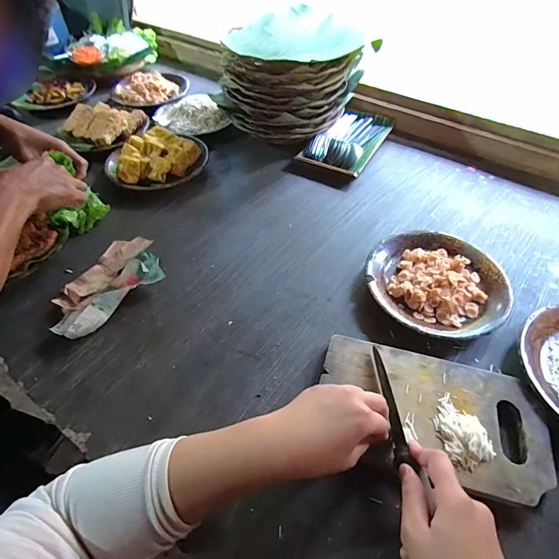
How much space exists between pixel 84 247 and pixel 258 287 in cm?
27.7

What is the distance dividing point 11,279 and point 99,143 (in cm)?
35.2

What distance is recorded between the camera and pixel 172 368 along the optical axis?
439 millimetres

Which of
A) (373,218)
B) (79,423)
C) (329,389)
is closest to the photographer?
(329,389)

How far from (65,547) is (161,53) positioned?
1.166 m

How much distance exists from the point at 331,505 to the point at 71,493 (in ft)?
0.754

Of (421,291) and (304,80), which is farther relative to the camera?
(304,80)

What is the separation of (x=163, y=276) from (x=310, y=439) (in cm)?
31.7

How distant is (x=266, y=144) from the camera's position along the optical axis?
76.1 centimetres

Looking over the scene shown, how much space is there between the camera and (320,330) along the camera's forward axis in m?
0.473

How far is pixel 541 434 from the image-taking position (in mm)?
373

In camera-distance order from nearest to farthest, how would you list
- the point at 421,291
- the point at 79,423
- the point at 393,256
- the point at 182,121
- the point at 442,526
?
the point at 442,526, the point at 79,423, the point at 421,291, the point at 393,256, the point at 182,121

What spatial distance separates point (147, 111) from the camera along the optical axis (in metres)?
0.820

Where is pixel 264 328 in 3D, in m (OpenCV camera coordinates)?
(-0.020, 0.064, 0.477)

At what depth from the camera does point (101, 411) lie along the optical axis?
1.342 ft

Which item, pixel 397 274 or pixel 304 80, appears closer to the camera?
pixel 397 274

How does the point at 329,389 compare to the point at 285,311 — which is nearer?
the point at 329,389

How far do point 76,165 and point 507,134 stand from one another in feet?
2.556

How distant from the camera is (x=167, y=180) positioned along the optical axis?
656 millimetres

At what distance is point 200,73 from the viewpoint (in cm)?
97.0

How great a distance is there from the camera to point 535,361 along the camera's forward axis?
1.405ft

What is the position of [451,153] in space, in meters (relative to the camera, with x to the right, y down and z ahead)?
(0.344, -0.251, 0.726)

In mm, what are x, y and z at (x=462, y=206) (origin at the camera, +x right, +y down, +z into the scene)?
(315, -126, 629)
